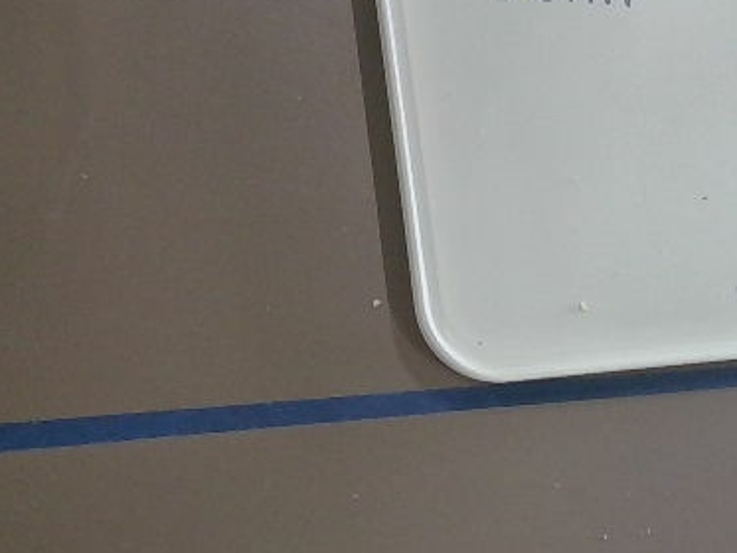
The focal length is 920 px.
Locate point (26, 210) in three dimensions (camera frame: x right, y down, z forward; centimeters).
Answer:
(-12.4, -2.4, 34.4)

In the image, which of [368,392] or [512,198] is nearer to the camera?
[368,392]

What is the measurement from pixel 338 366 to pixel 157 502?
0.279ft

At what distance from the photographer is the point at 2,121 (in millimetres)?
350

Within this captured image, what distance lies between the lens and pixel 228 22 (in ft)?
1.268

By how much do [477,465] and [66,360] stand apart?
0.163 m

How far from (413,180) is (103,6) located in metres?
0.141

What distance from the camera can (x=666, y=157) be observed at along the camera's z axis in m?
0.438

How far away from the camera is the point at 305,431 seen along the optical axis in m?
0.354

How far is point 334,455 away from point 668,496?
0.153m

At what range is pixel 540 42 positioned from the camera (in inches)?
16.99

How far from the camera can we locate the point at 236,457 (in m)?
0.344

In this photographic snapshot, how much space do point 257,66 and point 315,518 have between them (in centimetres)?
18.4

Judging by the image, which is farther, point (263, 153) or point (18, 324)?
point (263, 153)

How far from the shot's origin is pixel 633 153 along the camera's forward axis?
43.2 cm

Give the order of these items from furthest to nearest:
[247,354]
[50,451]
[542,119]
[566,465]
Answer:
[542,119]
[566,465]
[247,354]
[50,451]

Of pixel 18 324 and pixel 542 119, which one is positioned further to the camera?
pixel 542 119

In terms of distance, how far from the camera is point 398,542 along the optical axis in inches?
13.94

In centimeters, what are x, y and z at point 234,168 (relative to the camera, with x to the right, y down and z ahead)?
(-5.3, -4.3, 37.2)

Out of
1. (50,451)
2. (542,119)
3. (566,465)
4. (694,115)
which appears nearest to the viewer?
(50,451)

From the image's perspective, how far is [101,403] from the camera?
335mm

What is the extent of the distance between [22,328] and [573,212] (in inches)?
9.26

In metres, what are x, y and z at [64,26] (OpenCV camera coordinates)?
(-0.117, -0.096, 0.366)
